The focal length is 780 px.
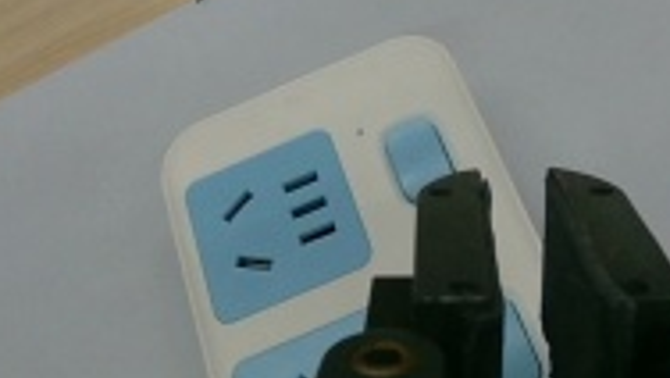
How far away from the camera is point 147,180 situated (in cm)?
21.6

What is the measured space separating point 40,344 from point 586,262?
162 mm

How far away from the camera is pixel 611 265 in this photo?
7.9 centimetres

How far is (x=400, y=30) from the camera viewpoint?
0.696 feet

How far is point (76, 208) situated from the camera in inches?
8.64

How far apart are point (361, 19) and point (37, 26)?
0.126 metres

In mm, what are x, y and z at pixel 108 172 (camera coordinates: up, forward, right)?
(4, 221, -60)

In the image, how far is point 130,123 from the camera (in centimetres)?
22.6

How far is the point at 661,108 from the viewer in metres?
0.181

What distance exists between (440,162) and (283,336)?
47 millimetres

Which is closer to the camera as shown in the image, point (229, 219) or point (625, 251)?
point (625, 251)

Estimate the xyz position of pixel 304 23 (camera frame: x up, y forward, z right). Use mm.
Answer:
(47, 222, -8)

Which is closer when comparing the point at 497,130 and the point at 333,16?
the point at 497,130

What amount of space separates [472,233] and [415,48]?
3.60 inches

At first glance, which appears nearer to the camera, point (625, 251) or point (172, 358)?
point (625, 251)

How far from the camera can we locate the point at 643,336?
7.2 centimetres

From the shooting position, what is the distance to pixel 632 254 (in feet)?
0.265

